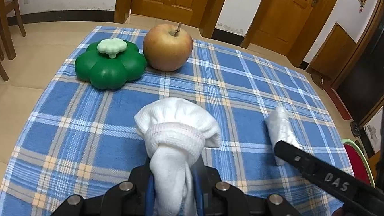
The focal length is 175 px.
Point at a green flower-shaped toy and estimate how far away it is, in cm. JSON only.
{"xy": [111, 63], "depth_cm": 19.4}
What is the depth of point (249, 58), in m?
0.350
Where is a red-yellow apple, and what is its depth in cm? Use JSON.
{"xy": [168, 47], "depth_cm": 21.1}
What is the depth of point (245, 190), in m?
0.155
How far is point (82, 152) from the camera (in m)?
0.144
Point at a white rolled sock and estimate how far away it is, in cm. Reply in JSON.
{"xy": [177, 139], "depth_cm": 9.6}
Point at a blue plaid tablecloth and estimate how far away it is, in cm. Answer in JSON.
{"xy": [236, 79], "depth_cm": 27.8}
